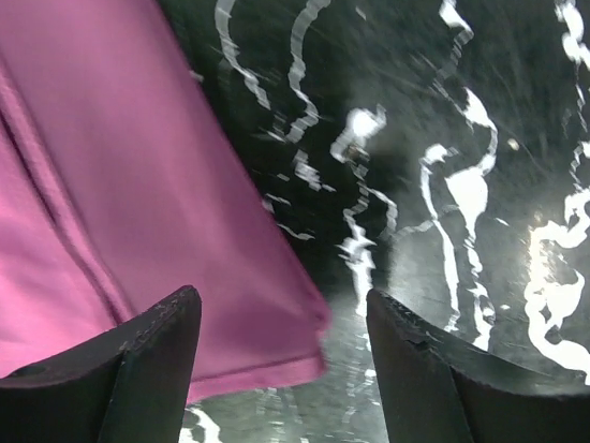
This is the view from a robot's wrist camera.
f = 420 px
(1) how far to the fabric at [143, 203] from the fingertips
Use a full sentence.
Solution: The gap from the gripper tips to the fabric at [143, 203] is around 6.9 cm.
